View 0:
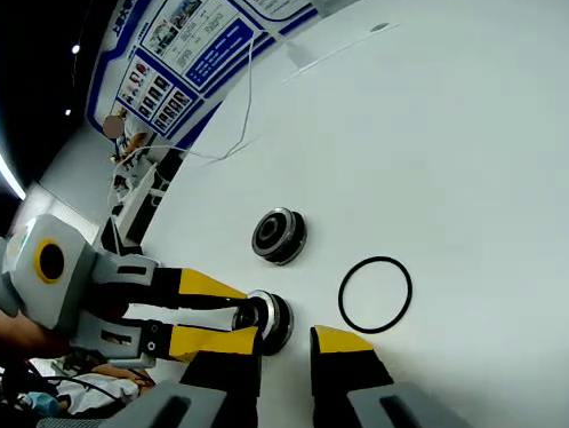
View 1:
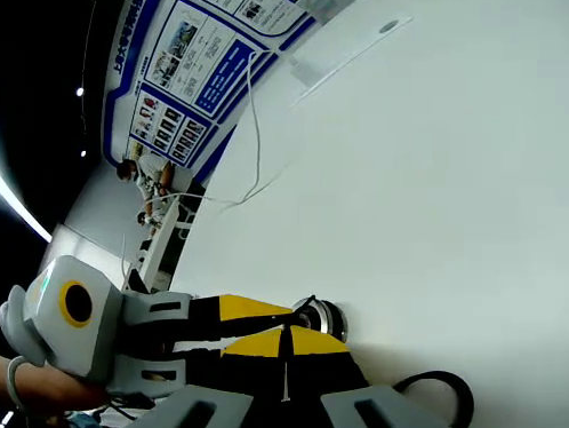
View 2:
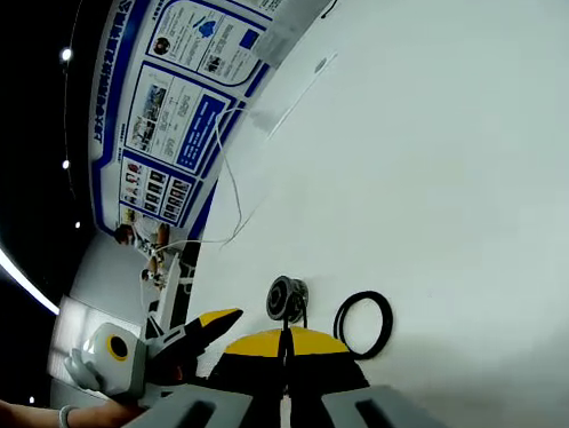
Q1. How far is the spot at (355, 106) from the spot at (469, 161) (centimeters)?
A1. 17.3 centimeters

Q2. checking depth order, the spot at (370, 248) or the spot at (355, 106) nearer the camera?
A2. It's the spot at (370, 248).

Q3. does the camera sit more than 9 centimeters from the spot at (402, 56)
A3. Yep

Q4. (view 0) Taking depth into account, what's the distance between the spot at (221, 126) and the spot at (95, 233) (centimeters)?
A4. approx 408.6 centimeters

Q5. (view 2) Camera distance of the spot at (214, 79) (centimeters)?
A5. It's 193.8 centimeters away.

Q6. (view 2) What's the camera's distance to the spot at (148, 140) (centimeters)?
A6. The spot at (148, 140) sits about 239.9 centimeters away.

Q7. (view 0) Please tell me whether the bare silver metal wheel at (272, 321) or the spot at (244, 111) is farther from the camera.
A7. Probably the spot at (244, 111).

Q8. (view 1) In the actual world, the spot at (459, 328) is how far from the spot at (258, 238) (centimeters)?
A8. Just about 24.2 centimeters.

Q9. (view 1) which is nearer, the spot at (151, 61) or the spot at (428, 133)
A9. The spot at (428, 133) is closest.

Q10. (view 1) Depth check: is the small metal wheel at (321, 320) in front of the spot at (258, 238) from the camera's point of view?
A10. Yep

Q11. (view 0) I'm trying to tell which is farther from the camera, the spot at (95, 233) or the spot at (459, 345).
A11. Looks like the spot at (95, 233).

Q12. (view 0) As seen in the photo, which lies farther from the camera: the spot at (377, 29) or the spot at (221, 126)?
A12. That would be the spot at (221, 126).

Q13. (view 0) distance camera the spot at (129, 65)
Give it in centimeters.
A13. I'd estimate 216.8 centimeters.

